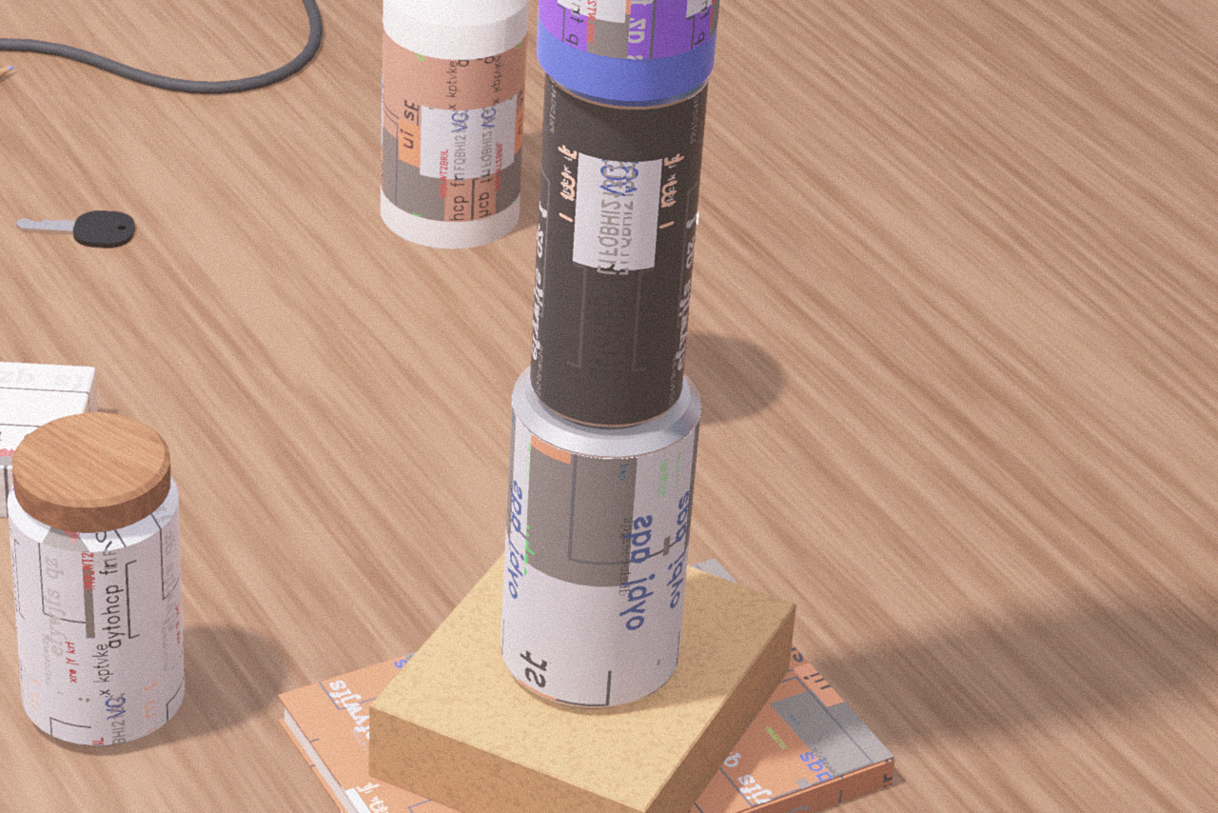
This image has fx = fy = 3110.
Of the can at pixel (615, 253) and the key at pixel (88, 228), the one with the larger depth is the key.
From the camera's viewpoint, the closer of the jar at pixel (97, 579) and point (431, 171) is the jar at pixel (97, 579).
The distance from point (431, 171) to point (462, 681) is 37 centimetres.
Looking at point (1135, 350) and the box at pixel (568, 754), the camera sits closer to the box at pixel (568, 754).
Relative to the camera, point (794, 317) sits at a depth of 143 centimetres.
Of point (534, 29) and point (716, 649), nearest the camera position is point (716, 649).
